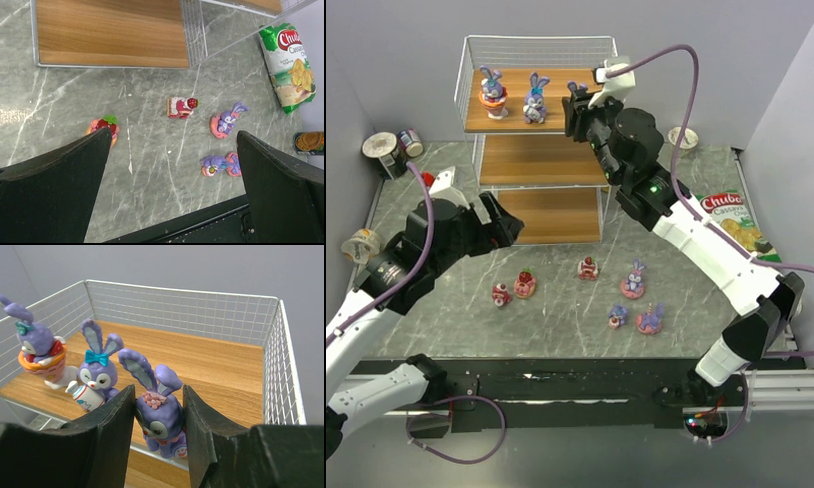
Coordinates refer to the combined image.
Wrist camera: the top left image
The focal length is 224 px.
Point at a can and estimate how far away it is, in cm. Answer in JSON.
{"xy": [317, 143], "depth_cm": 64.1}
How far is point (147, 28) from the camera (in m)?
0.47
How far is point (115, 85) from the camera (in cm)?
42.7
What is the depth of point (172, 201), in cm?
45.5
